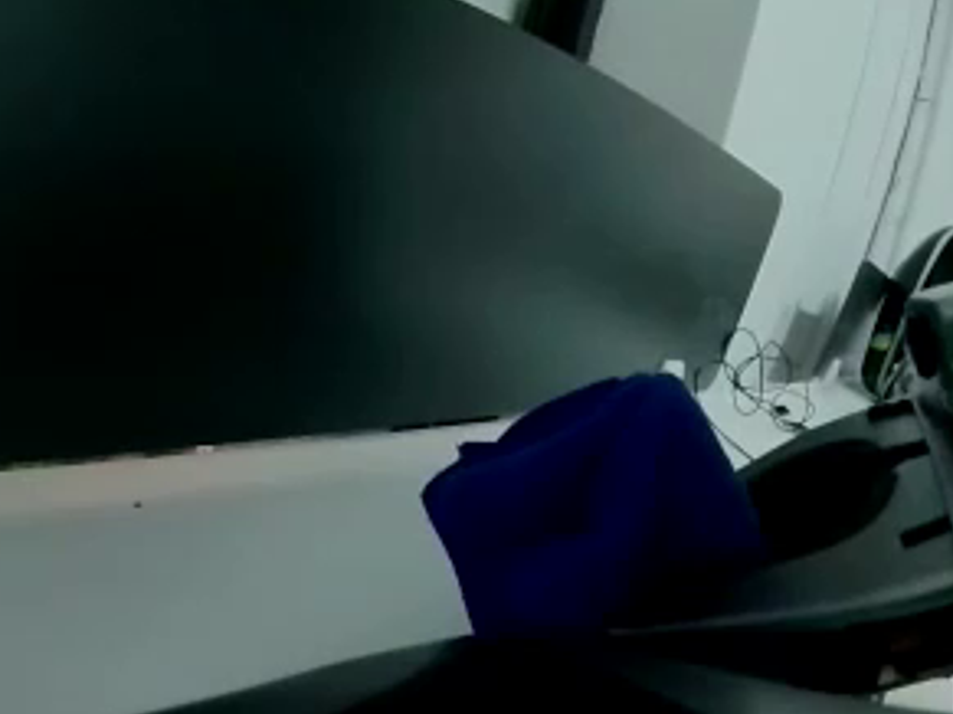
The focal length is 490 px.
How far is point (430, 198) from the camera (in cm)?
24.5
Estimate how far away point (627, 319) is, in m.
0.398
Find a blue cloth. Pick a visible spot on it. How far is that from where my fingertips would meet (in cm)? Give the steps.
Where the fingertips would meet: at (552, 623), depth ≈ 11.0 cm
Blue cloth: at (607, 506), depth ≈ 11.6 cm
Forward = object depth - fingertip depth = 11.6 - 11.0 = 0.6 cm
Right of the fingertips ≈ 1.3 cm
Down from the fingertips ≈ -2.7 cm
Distance = √(forward² + right² + down²) = √(0.6² + 1.3² + (-2.7)²) = 3.1 cm
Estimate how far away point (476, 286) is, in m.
0.290
